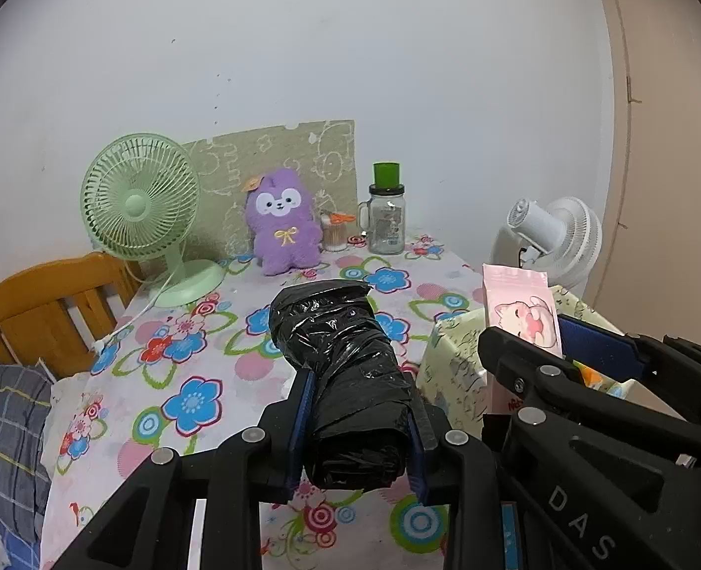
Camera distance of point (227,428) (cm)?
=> around 28.3 cm
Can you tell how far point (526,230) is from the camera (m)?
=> around 0.686 m
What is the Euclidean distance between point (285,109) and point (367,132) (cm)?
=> around 19.3 cm
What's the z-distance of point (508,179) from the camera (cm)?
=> around 78.2 cm
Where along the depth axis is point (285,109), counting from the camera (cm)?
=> around 56.7 cm
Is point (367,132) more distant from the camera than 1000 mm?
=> no
